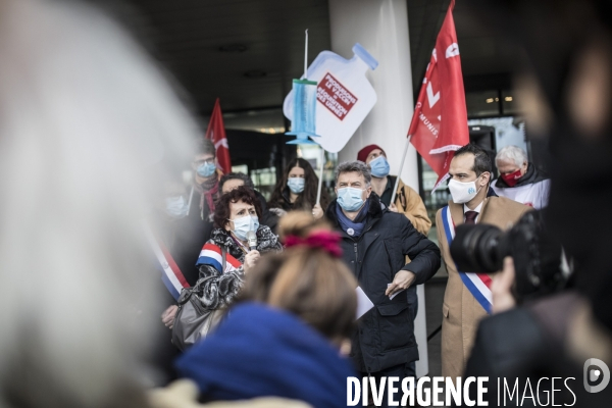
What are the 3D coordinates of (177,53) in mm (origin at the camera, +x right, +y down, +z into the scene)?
(-2013, -2366, 9141)

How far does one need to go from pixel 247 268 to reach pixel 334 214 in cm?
111

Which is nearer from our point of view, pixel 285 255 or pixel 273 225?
pixel 285 255

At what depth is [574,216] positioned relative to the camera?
1025mm

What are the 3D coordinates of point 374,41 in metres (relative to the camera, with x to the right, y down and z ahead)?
(0.75, -1.76, 6.30)

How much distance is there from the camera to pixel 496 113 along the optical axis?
1161 cm

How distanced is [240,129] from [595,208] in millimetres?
12084

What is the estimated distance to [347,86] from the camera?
19.3 ft

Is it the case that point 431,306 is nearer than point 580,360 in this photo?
No

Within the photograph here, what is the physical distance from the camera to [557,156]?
41.4 inches

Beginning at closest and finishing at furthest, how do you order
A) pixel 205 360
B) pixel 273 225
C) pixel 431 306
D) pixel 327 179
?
pixel 205 360 → pixel 273 225 → pixel 431 306 → pixel 327 179

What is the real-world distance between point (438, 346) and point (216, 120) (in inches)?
167

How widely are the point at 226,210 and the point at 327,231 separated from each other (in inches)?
83.1

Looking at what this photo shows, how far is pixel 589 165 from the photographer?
976mm

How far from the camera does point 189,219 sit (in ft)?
15.9

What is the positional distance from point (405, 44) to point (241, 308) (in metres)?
5.52

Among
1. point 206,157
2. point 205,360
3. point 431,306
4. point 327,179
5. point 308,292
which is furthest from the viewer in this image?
point 327,179

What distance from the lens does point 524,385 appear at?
4.01ft

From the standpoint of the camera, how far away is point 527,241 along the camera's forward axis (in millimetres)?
1354

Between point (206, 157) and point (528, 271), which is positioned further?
point (206, 157)

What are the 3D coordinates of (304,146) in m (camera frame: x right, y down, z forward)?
(-0.03, -1.23, 12.42)

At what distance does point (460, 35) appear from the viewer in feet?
28.1

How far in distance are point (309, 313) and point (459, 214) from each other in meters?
2.67
